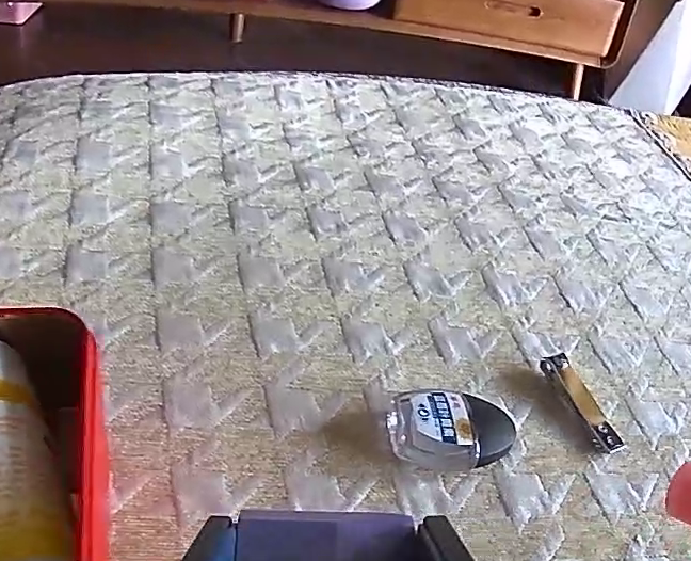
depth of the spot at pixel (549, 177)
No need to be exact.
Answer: Around 53cm.
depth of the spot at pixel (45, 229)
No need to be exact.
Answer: Around 39cm.
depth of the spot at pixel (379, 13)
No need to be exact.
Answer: Around 161cm.
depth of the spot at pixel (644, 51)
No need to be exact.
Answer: Around 170cm.
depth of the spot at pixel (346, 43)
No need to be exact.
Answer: Around 179cm.
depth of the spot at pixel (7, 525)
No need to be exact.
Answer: Around 21cm.
